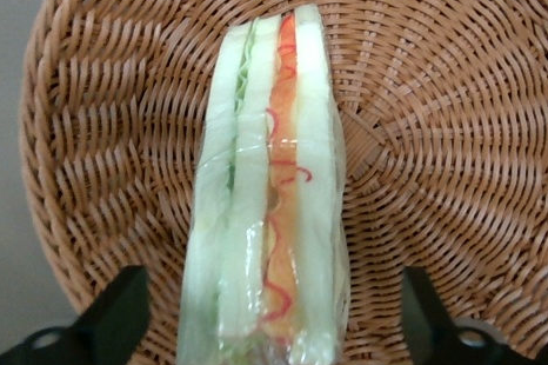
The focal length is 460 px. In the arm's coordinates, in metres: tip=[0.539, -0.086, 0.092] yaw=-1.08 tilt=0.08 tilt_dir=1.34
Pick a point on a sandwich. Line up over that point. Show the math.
Sandwich: pixel (267, 205)
Going straight down, the gripper lands at: (278, 275)
Error right in the picture: about -0.002 m
Error up in the picture: about 0.028 m
Picture right, in the arm's axes = (cos(yaw), sin(yaw)) = (cos(-1.08), sin(-1.08)) = (0.471, -0.882)
Picture up, in the arm's axes = (-sin(yaw), cos(yaw)) = (0.882, 0.471)
Move = error right * picture right + error up * picture up = -0.002 * (0.471, -0.882) + 0.028 * (0.882, 0.471) = (0.024, 0.015) m
New position = tip + move = (0.539, -0.086) + (0.024, 0.015) = (0.563, -0.071) m
Distance to move = sqrt(0.024^2 + 0.015^2) = 0.028 m
Already lined up (within 0.02 m)? 0.028 >= 0.02, so no
